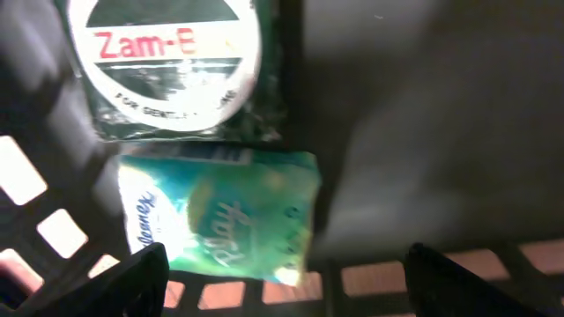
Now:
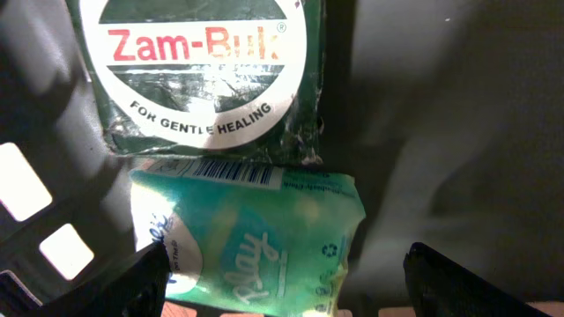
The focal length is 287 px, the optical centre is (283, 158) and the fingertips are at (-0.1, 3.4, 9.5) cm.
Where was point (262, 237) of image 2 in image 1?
[234, 205]
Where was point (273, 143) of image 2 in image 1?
[240, 123]
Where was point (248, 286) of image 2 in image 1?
[225, 250]
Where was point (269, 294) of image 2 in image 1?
[244, 256]
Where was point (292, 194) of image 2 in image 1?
[259, 168]
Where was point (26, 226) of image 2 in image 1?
[24, 211]
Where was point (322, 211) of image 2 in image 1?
[285, 181]
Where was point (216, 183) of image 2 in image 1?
[194, 162]
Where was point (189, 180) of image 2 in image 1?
[170, 160]
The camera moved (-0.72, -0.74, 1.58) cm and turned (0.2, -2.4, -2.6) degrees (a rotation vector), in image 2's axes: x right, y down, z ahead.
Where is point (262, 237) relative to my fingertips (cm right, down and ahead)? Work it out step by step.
In image 1: (234, 205)
Lens distortion: small
With the camera's turn undone = (234, 205) rotated by (-0.2, 2.4, 2.6) degrees = (244, 204)
Parallax in y = 204 - 237 = -33 px
Pixels from centre = 204 - 158 = 46 px
Depth = (focal length · move down - pixels from centre · move ahead) / parallax = (287 · (-0.74) - 46 · 1.58) / (-33) = (-212.38 - 72.68) / (-33) = -285.06 / (-33) = 8.6 cm
Right of the camera = (x - centre x) · depth / focal length = (262 - 283) · 8.6 / 287 = -0.6 cm
Down from the camera = (y - centre y) · depth / focal length = (237 - 158) · 8.6 / 287 = 2.4 cm
From the fingertips = (right, down, depth) - fingertips = (-0.6, 2.4, 8.6) - (-0.1, 3.4, 9.5) = (-0.5, -1.0, -0.9) cm
Between the fingers? maybe
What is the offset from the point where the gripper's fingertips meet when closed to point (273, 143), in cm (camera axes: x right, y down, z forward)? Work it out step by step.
In image 1: (240, 123)
Lens distortion: small
With the camera's turn undone = (240, 123) rotated by (-0.2, 2.4, 2.6) degrees = (254, 123)
Parallax in y = 123 - 143 = -20 px
Pixels from centre = 123 - 158 = -35 px
Depth = (focal length · move down - pixels from centre · move ahead) / parallax = (287 · (-0.74) - (-35) · 1.58) / (-20) = (-212.38 - (-55.3)) / (-20) = -157.08 / (-20) = 7.9 cm
Right of the camera = (x - centre x) · depth / focal length = (273 - 283) · 7.9 / 287 = -0.3 cm
Down from the camera = (y - centre y) · depth / focal length = (143 - 158) · 7.9 / 287 = -0.4 cm
From the fingertips = (right, down, depth) - fingertips = (-0.3, -0.4, 7.9) - (-0.1, 3.4, 9.5) = (-0.2, -3.8, -1.6) cm
Between the fingers? no
